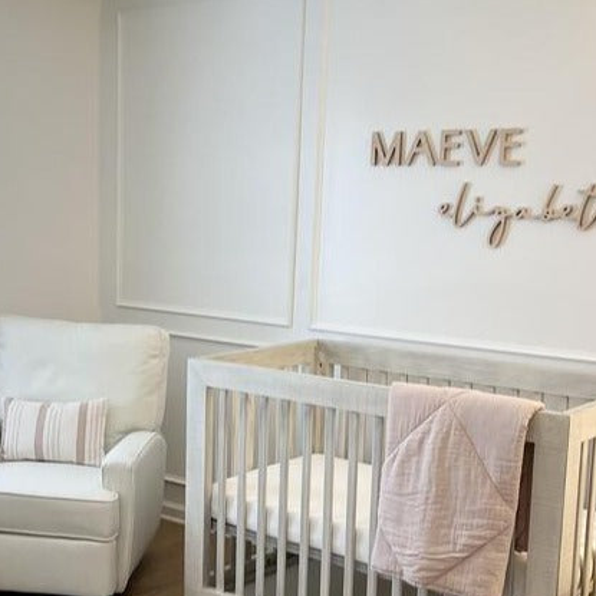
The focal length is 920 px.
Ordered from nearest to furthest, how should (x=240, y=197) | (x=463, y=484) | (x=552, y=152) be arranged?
(x=463, y=484), (x=552, y=152), (x=240, y=197)

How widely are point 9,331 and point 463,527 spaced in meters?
2.09

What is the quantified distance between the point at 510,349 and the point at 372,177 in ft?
2.79

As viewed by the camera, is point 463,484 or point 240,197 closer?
point 463,484

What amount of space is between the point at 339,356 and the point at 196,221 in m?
0.97

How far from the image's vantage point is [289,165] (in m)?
3.84

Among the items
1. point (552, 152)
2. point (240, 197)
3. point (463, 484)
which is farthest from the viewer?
point (240, 197)

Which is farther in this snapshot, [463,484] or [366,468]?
[366,468]

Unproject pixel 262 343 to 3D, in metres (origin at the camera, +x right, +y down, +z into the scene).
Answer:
(-0.16, 0.19, 3.99)

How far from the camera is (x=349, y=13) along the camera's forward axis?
358 centimetres

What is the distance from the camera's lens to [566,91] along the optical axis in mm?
3134

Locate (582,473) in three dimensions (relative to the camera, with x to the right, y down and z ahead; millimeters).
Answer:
(775, 475, 2580)

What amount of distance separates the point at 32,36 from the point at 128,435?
1853 mm

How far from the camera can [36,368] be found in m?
3.71

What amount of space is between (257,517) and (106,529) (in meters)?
0.52

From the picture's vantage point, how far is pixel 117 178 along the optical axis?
439 centimetres

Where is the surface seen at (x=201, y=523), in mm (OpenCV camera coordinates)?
(-327, 760, 3186)

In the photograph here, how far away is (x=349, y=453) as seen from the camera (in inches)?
111

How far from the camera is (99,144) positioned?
14.5ft

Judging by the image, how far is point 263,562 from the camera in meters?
3.08

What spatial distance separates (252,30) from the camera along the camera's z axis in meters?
3.87

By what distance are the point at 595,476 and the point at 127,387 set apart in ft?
5.98
